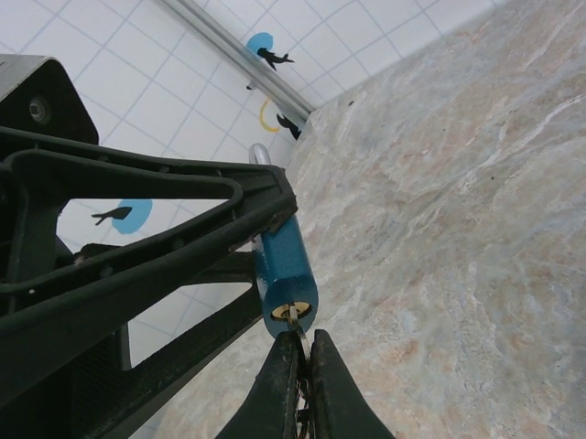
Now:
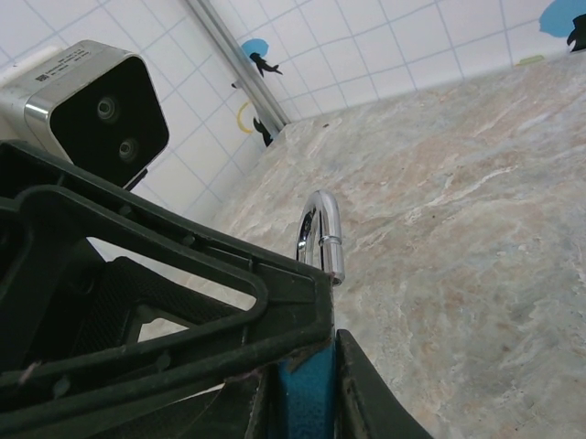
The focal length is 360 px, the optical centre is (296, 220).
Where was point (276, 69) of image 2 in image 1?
[286, 58]
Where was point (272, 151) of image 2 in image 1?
[302, 144]
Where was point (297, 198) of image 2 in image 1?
[335, 189]
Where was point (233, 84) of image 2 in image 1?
[247, 87]
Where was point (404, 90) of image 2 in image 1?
[428, 40]
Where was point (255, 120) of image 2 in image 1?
[279, 116]
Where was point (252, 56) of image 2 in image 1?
[259, 52]
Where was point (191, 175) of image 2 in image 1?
hidden
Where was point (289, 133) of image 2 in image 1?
[315, 120]
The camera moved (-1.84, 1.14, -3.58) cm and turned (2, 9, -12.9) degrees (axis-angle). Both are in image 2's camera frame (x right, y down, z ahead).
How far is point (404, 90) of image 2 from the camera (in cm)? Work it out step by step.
In image 1: (428, 40)
Lens distortion: small
Corrected for the turn = (428, 40) rotated by (-2, -9, 12.9) degrees = (398, 89)
Shift in x = 398 - 404 = -6 px, too small to triangulate
Depth by eye ≈ 62.7 cm
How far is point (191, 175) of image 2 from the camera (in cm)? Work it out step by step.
In image 1: hidden, so can't triangulate
Depth by eye ≈ 71.9 cm
